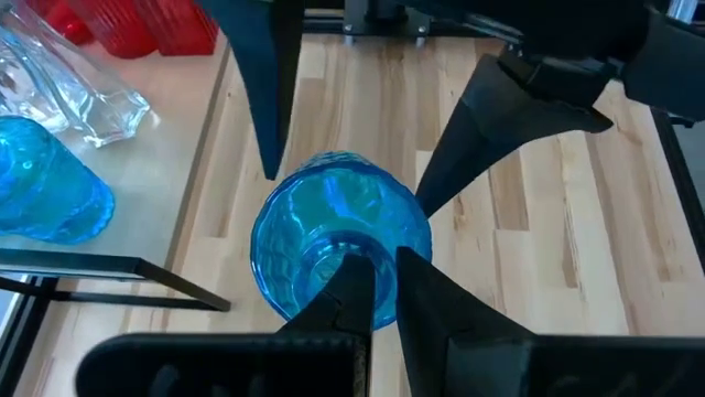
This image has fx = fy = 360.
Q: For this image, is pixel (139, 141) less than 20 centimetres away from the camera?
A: Nope
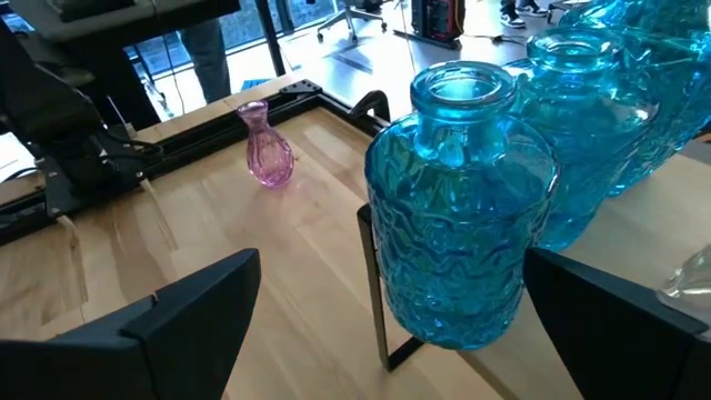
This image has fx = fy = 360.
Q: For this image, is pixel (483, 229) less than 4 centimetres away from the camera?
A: Nope
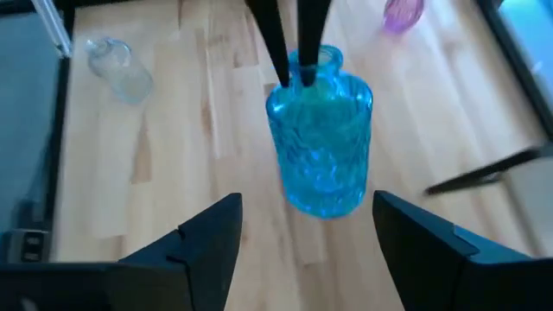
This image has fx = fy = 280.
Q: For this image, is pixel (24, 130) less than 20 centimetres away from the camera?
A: Nope
